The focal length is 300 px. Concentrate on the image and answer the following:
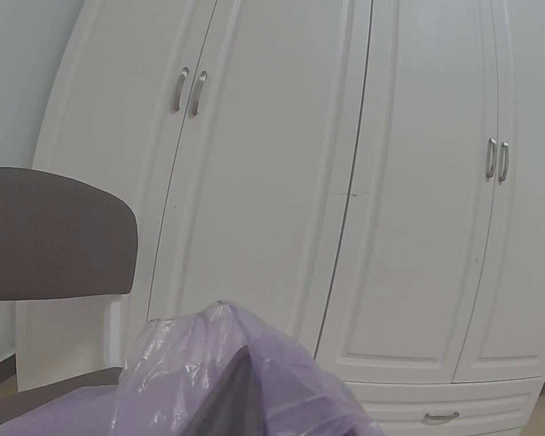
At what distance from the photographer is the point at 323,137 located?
647mm

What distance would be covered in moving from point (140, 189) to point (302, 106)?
41.6 cm

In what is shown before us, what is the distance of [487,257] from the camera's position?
0.669 m

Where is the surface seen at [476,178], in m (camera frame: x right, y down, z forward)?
(0.517, -0.094, 0.661)

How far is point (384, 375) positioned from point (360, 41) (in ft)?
2.707

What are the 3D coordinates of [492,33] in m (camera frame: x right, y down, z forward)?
(0.654, -0.529, 0.650)

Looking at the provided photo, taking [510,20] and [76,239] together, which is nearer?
[76,239]

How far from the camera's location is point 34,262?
0.387 m

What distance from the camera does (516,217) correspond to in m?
0.668

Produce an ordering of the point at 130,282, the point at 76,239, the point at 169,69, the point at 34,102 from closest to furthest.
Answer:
1. the point at 76,239
2. the point at 130,282
3. the point at 169,69
4. the point at 34,102

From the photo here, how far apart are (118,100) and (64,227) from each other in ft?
1.181

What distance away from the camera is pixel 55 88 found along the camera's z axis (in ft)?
2.039

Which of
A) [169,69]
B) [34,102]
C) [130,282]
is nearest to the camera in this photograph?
[130,282]

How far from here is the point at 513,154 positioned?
663 mm

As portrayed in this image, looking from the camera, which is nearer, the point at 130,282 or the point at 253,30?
the point at 130,282

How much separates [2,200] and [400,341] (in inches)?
33.14

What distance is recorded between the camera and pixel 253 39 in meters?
0.636

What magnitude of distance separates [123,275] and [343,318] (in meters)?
0.487

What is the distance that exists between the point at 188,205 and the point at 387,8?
71.6 centimetres

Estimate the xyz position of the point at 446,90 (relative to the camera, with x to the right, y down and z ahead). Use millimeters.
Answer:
(447, -320, 652)

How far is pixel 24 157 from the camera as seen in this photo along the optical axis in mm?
772

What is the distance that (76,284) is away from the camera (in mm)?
459

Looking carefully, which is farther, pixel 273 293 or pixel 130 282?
pixel 273 293
